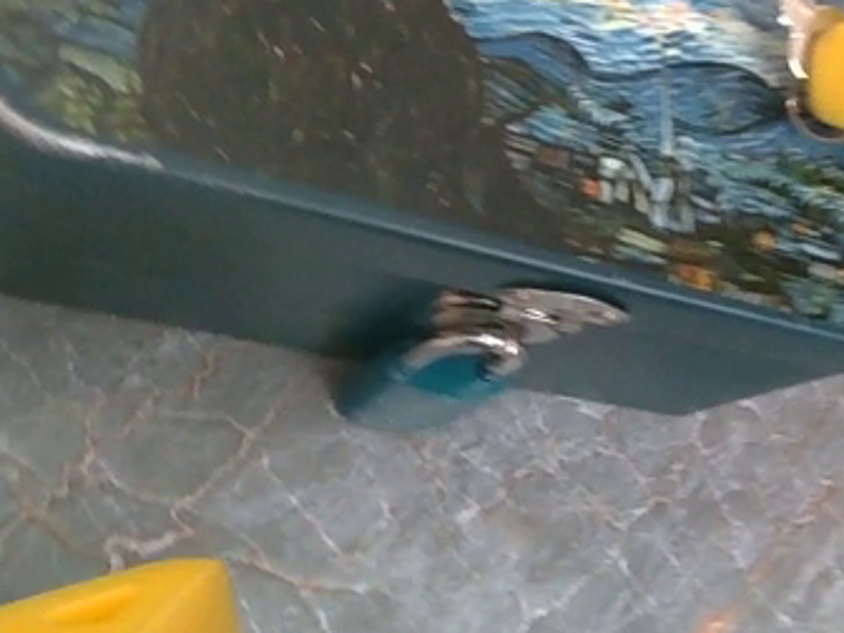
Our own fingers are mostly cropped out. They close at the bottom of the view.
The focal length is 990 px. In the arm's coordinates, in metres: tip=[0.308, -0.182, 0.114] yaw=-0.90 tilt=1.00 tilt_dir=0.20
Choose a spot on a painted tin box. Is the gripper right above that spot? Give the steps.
Painted tin box: at (373, 11)
Going straight down, the gripper lands at: (242, 629)
Offset right in the picture ~ -0.013 m, after correcting for the viewing angle (in raw pixels, the point is right of the landing spot)
Offset up in the picture ~ 0.080 m
Picture right, in the arm's axes = (cos(yaw), sin(yaw)) = (cos(-0.90), sin(-0.90)) = (0.622, -0.783)
Picture up, in the arm's axes = (-sin(yaw), cos(yaw)) = (0.783, 0.622)
Move = offset right * picture right + offset up * picture up = -0.013 * (0.622, -0.783) + 0.080 * (0.783, 0.622) = (0.055, 0.060) m
Goal = tip + move = (0.308, -0.182) + (0.055, 0.060) = (0.363, -0.122) m
Length of the move = sqrt(0.055**2 + 0.060**2) = 0.081 m
Lined up (within 0.02 m)? 0.081 >= 0.02, so no
